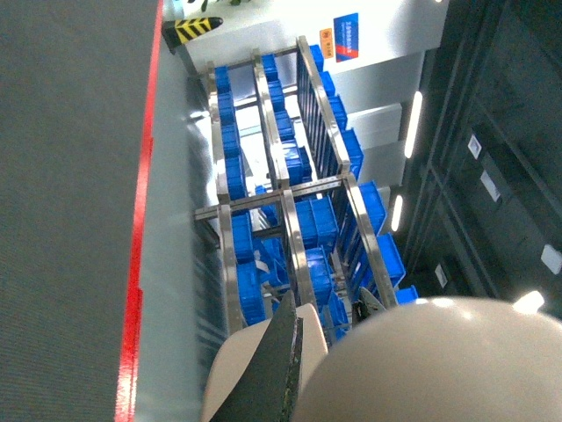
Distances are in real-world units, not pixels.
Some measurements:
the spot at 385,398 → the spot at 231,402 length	30mm.
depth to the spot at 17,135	293mm.
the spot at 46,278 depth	283mm.
